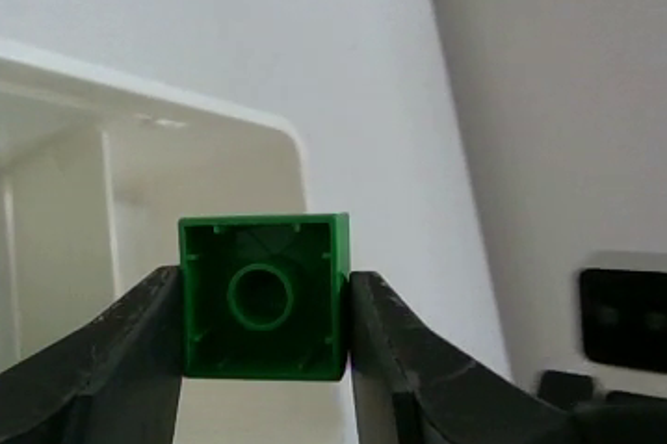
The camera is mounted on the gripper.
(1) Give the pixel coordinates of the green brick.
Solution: <266, 301>
